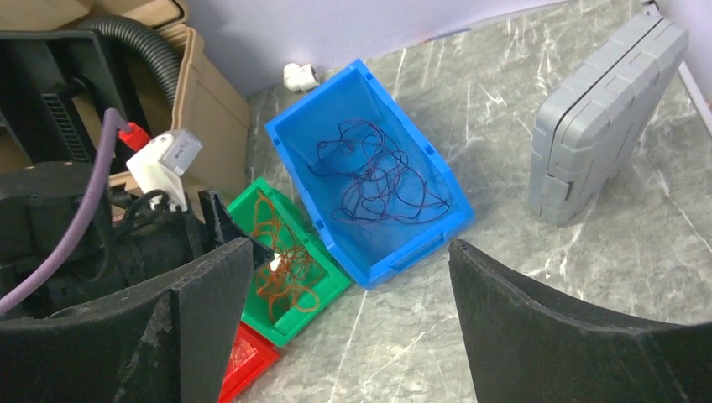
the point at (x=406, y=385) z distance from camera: 41.0 cm
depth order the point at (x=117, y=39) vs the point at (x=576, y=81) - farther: the point at (x=117, y=39)
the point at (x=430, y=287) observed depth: 44.1 cm
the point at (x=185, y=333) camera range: 9.3 cm
